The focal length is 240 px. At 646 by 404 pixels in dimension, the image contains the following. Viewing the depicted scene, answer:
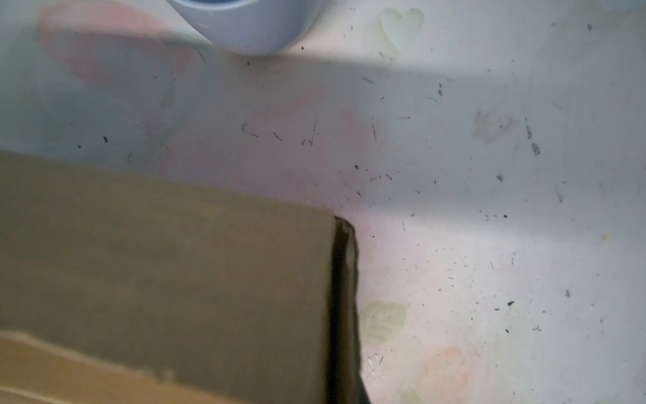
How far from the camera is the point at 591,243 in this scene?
180 mm

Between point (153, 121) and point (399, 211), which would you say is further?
point (153, 121)

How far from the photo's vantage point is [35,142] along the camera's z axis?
0.763 ft

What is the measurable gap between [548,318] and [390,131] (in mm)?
174

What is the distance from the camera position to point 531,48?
7.55 inches

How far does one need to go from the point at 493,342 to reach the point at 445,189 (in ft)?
0.370

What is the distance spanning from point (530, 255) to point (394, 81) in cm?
16.1

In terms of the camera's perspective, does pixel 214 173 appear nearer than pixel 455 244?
No

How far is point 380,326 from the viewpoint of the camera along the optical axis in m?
0.191

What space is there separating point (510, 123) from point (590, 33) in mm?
85

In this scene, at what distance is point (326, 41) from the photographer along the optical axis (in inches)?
8.17

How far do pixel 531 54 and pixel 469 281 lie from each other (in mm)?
168

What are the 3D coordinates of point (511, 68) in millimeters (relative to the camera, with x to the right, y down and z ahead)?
(145, -95, 192)

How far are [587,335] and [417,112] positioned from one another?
196mm

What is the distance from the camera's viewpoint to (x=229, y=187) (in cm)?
20.8

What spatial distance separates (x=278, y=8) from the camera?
5.65 inches

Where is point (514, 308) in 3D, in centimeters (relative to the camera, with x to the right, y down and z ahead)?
(14.3, 7.4, 18.3)

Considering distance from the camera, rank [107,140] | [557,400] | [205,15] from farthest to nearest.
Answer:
[107,140], [557,400], [205,15]

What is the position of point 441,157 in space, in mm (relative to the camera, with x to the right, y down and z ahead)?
(93, -32, 193)

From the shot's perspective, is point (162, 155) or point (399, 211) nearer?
point (399, 211)

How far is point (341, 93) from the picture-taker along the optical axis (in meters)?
0.204

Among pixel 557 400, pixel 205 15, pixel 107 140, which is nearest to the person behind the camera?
pixel 205 15

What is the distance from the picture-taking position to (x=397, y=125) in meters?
0.198
